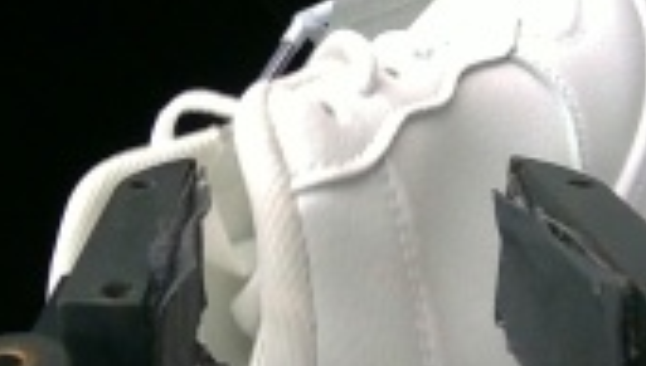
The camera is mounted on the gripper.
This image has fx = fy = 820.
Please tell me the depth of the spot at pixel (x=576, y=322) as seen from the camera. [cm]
8.3 centimeters, roughly.
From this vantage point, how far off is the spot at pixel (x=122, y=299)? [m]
Somewhere near 0.075 meters.
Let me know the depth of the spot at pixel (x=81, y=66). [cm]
About 123.7 centimeters.
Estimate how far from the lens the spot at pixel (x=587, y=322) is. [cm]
About 8.1 centimeters from the camera.
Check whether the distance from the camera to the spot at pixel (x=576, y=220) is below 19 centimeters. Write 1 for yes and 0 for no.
1
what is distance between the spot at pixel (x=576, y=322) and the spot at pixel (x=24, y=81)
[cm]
It's about 120.2 centimeters.
